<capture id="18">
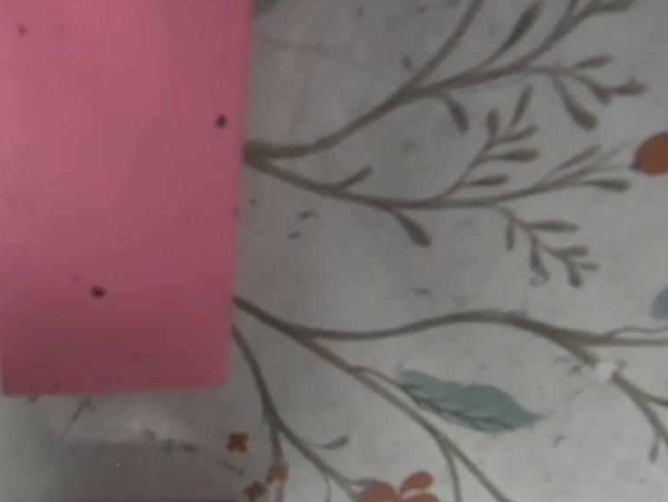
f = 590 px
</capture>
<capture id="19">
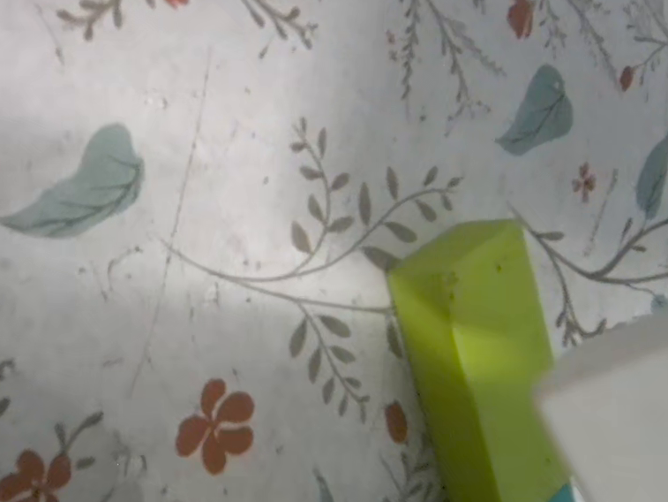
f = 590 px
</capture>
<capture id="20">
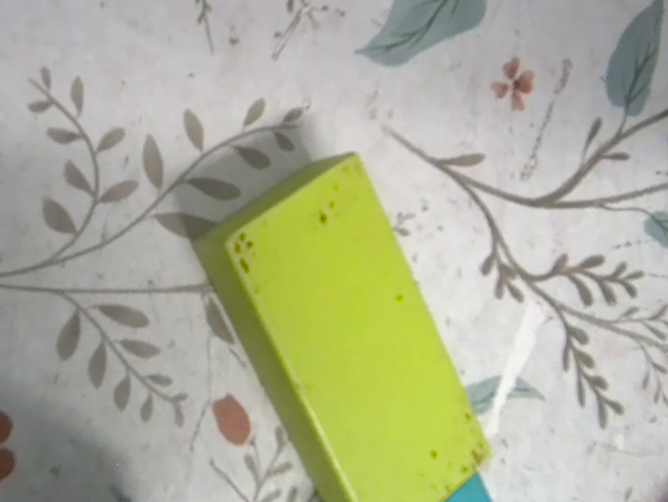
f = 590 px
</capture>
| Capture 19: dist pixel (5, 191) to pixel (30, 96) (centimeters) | 1.5 |
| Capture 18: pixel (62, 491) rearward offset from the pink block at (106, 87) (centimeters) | 3.1 |
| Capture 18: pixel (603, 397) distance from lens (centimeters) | 11.8 |
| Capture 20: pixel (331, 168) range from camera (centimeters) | 10.4 |
